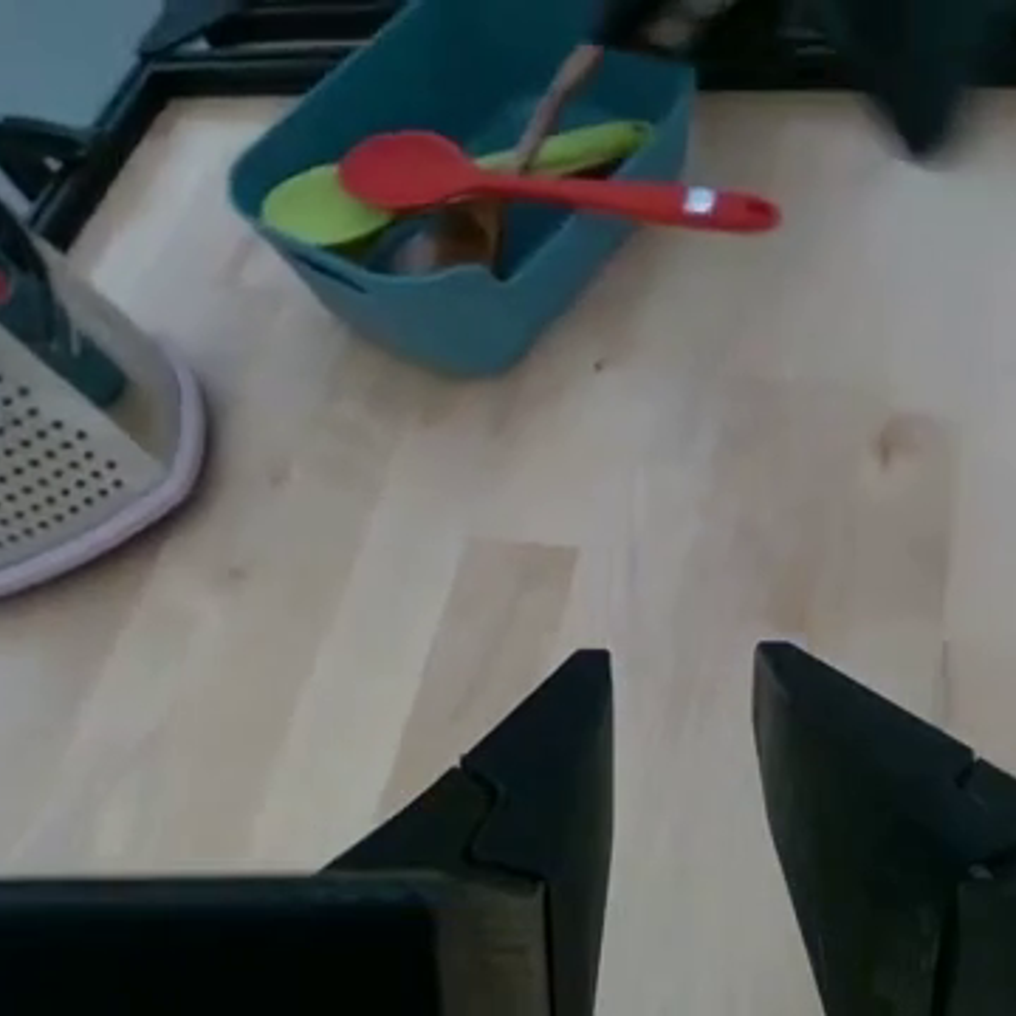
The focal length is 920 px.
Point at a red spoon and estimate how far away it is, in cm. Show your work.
Location: (407, 170)
Edge pixels: (339, 166), (717, 190)
Span in pixels = √((717 - 339)² + (190 - 166)²) = 379 px
True span ≈ 18.4 cm
Depth = focal length × true span / span in pixels = 920 × 18.4 / 379 = 44.7 cm
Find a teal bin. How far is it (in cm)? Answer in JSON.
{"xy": [452, 71], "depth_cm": 48.0}
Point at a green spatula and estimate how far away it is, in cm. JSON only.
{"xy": [314, 210], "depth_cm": 41.1}
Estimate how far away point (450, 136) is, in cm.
49.2
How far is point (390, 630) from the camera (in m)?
0.366
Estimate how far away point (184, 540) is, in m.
0.407
